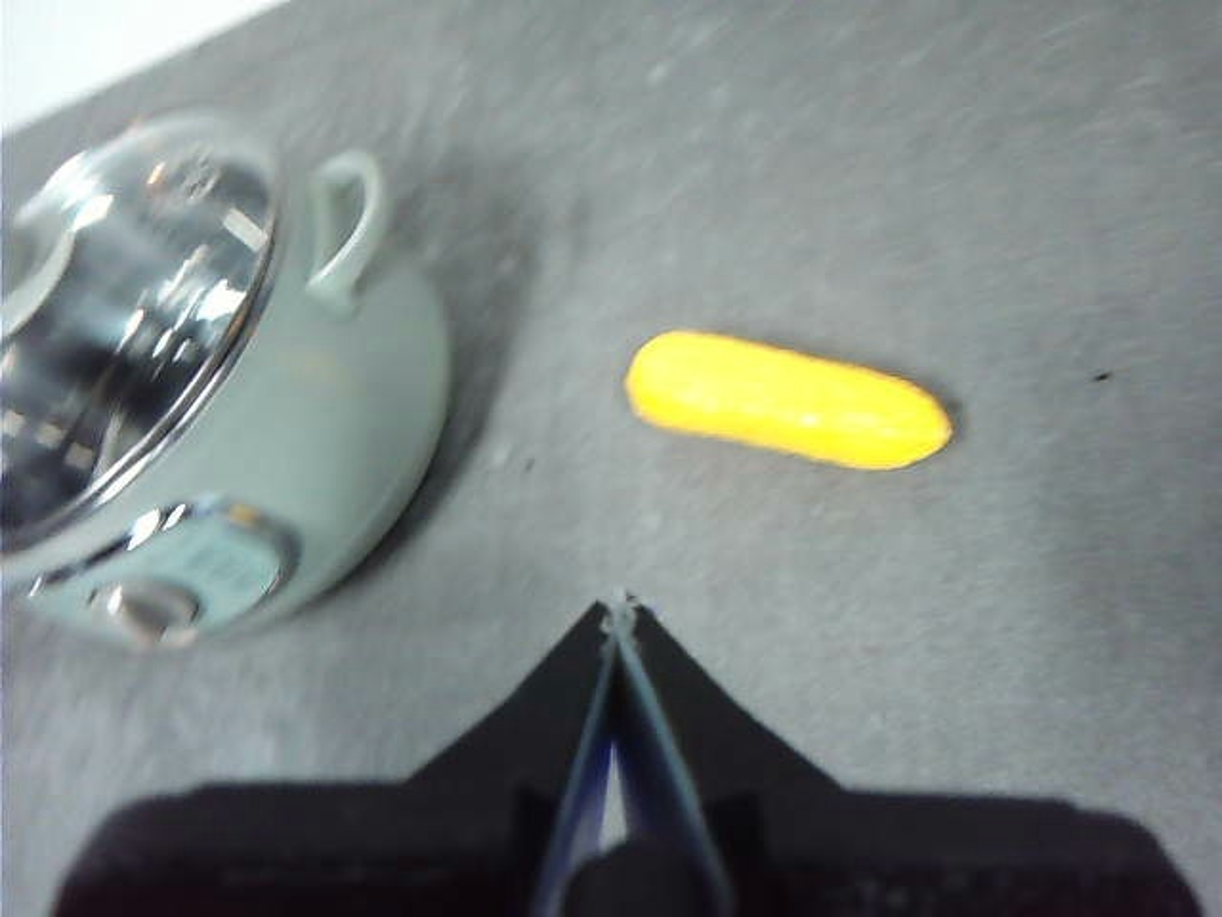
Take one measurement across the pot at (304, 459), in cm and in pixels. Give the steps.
Actual size: about 24.2 cm
Edge pixels: (225, 111), (225, 635)
Apparent size = 635 - 111 = 524 px
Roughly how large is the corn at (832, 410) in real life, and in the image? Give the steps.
Actual size: about 13.4 cm
Edge pixels: (629, 368), (952, 436)
Apparent size = sqrt((952 - 629)^2 + (436 - 368)^2) = 330 px
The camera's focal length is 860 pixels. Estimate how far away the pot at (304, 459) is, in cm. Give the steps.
Distance = focal length * actual size / apparent size = 860 * 24.2 / 524 = 39.7 cm
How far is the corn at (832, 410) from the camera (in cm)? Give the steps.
Distance = focal length * actual size / apparent size = 860 * 13.4 / 330 = 34.9 cm
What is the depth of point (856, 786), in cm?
30.1
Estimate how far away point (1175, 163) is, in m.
0.345
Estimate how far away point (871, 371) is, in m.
0.339
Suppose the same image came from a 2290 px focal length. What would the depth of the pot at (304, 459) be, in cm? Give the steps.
Distance = focal length * actual size / apparent size = 2290 * 24.2 / 524 = 105.8 cm
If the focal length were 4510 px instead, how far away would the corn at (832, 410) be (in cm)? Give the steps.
Distance = focal length * actual size / apparent size = 4510 * 13.4 / 330 = 183.1 cm
